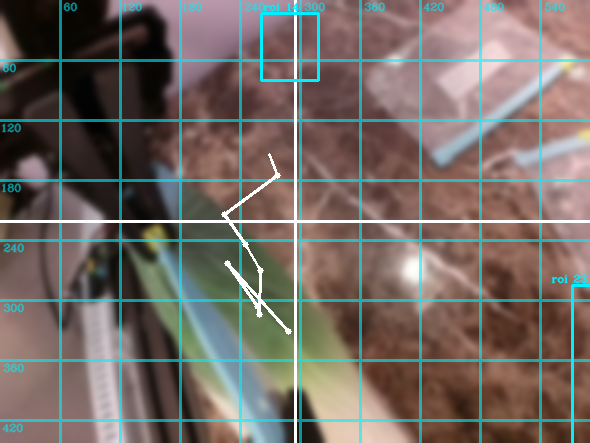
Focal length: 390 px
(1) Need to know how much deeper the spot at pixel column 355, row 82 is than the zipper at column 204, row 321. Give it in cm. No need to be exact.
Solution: ~31 cm.
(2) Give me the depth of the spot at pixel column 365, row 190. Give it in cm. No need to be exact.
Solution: ~34 cm.
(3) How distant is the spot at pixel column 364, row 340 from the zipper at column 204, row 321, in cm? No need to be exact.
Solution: ~18 cm.
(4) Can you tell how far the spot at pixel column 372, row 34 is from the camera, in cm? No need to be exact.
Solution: ~45 cm.
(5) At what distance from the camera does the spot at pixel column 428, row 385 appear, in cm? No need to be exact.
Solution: ~23 cm.
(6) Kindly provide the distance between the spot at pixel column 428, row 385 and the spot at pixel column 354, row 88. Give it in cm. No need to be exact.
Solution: ~31 cm.
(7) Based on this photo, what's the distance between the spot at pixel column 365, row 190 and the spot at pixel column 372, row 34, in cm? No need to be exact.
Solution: ~24 cm.
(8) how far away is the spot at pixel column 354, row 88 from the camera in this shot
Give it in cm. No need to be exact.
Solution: ~41 cm.
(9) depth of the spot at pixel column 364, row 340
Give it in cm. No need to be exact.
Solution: ~27 cm.
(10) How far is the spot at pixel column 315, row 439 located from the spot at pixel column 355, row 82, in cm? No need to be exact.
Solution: ~41 cm.
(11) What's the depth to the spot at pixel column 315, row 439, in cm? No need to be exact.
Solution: ~7 cm.
